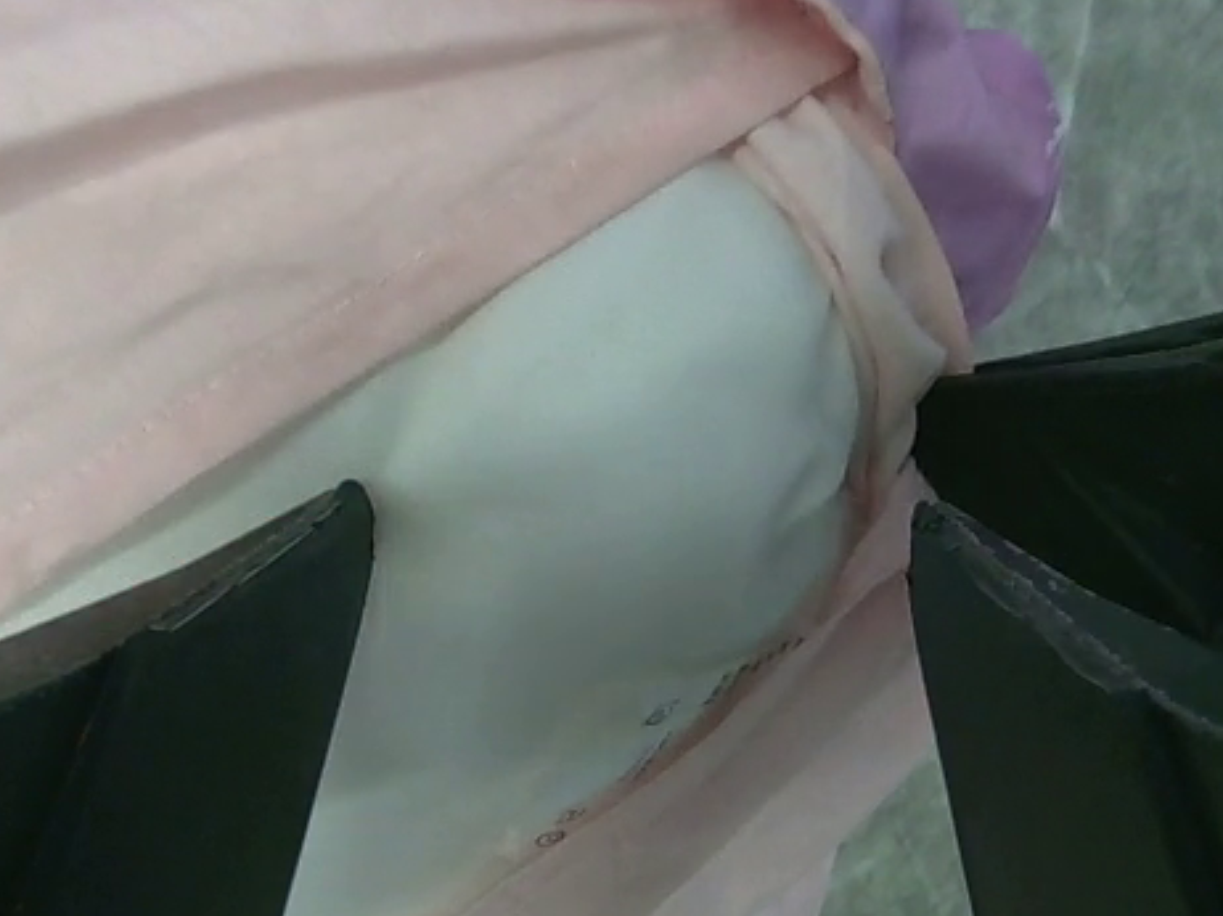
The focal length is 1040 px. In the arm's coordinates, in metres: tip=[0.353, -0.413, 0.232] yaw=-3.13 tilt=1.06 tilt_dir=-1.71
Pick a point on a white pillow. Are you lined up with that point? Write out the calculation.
White pillow: at (604, 496)
Where the gripper would land, going straight down: (624, 521)
Error right in the image ≈ -0.003 m
Error up in the image ≈ 0.004 m
Image right, in the arm's axes = (cos(yaw), sin(yaw)) = (cos(-3.13), sin(-3.13)) = (-1.000, -0.012)
Image up, in the arm's axes = (-sin(yaw), cos(yaw)) = (0.012, -1.000)
Move = error right × image right + error up × image up = -0.003 × (-1.000, -0.012) + 0.004 × (0.012, -1.000) = (0.003, -0.004) m
New position = tip + move = (0.353, -0.413) + (0.003, -0.004) = (0.356, -0.417) m
Length of the move = √(0.003² + (-0.004)²) = 0.005 m
Lined up (within 0.02 m)? 0.005 < 0.02, so yes
